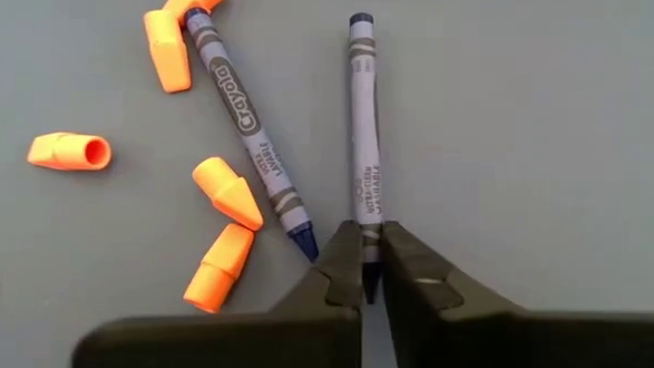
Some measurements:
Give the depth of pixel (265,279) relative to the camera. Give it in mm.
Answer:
I'd say 104 mm.
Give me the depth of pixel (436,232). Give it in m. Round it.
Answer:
Looks like 0.11 m.
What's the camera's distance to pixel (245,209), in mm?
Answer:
Pixel (245,209) sits about 102 mm away.
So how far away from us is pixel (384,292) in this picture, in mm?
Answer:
I'd estimate 94 mm.
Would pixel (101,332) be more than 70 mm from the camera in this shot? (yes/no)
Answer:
no
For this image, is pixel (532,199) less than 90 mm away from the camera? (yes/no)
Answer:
no
